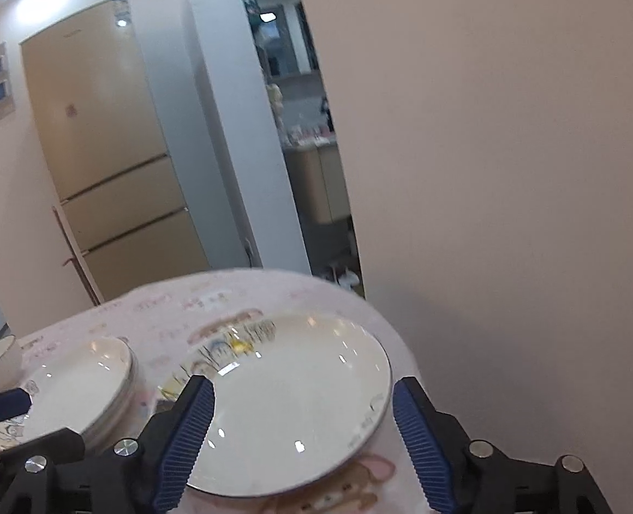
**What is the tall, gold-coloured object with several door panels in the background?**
A refrigerator

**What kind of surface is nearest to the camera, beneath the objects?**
A table with a patterned cloth

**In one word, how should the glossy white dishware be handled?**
Gently

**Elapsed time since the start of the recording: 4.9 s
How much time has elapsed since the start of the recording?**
The elapsed time since the start of the recording is 4.9 seconds.

**Estimate the distance between the camera and the single plate at (298, 410).**
0.258 meters

